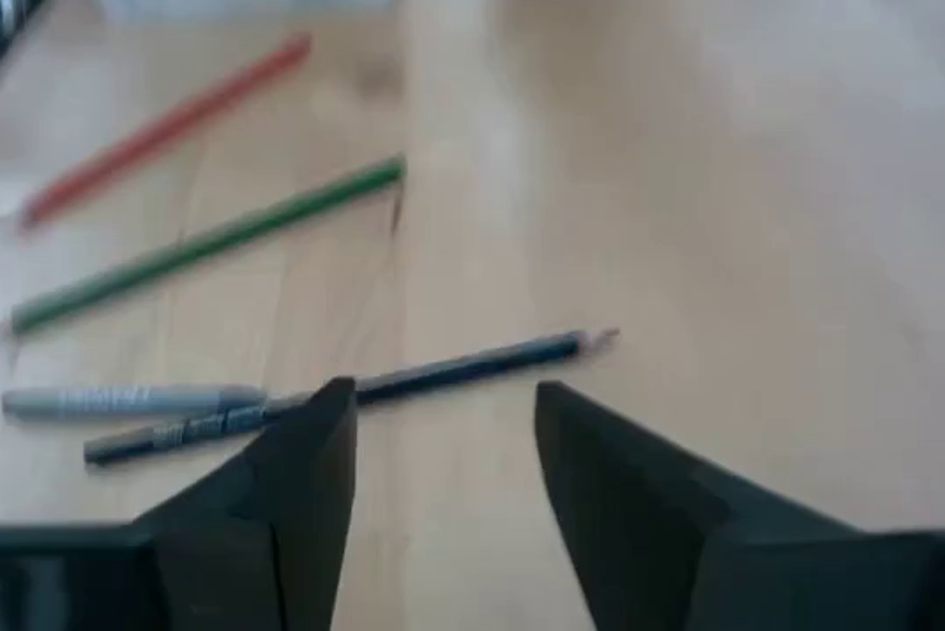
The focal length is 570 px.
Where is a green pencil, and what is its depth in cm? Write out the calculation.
Location: (62, 303)
Edges: (3, 327), (404, 163)
Size in pixels = sqrt((404 - 3)**2 + (327 - 163)**2) = 433 px
Physical size ~ 17.2 cm
Depth = focal length * physical size / size in pixels = 570 * 17.2 / 433 = 22.6 cm
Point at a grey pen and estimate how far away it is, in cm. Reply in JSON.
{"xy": [133, 400], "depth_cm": 19.1}
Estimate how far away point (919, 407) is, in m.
0.165
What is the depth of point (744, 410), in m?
0.170
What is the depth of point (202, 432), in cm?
18.2
